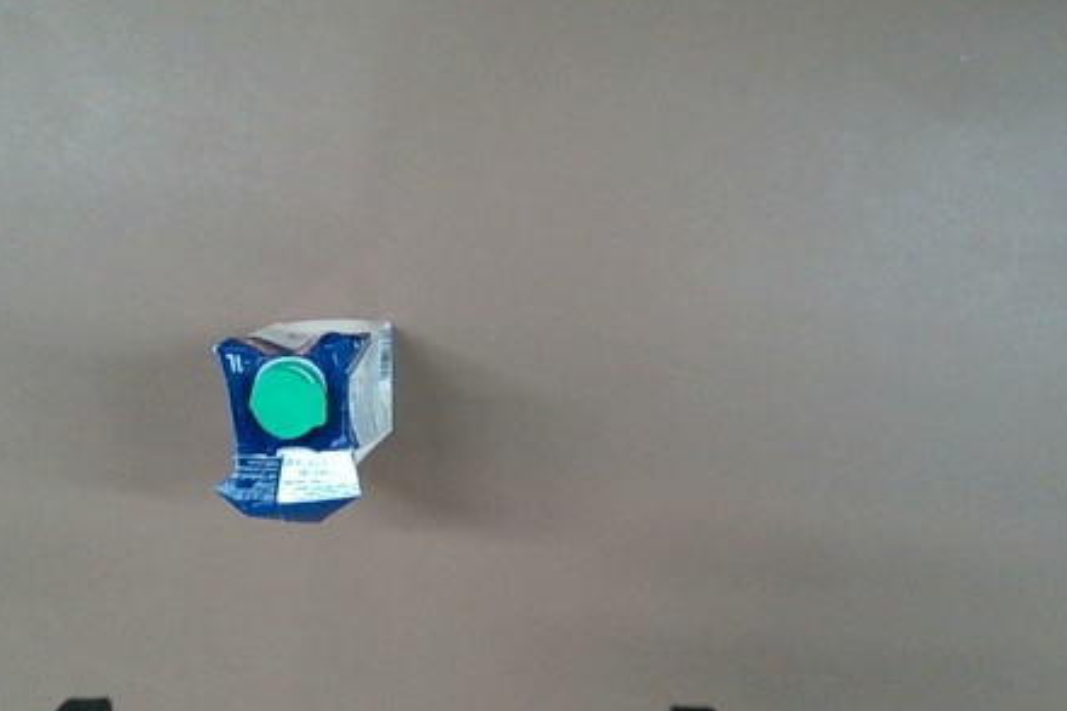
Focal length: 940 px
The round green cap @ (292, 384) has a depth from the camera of 39.4 centimeters.
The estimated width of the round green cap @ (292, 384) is 3.3 centimeters.
